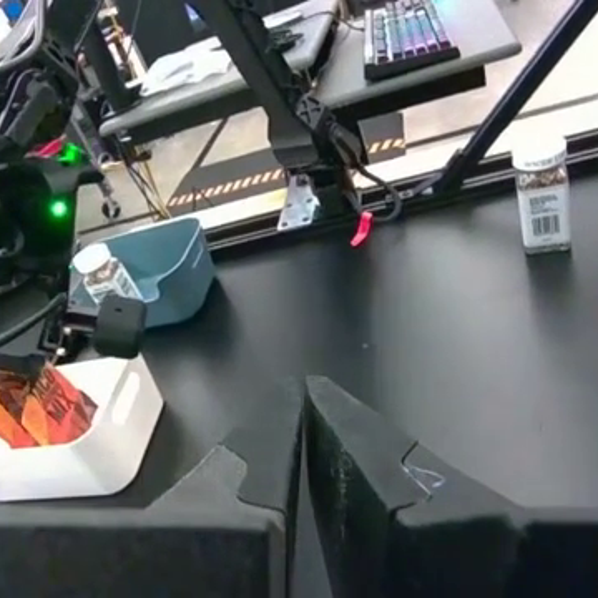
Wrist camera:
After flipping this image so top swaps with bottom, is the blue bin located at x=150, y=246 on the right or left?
left
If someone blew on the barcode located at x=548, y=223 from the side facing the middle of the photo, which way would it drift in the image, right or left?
right
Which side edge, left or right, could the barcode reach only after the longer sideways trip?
left
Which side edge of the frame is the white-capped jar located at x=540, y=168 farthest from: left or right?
left
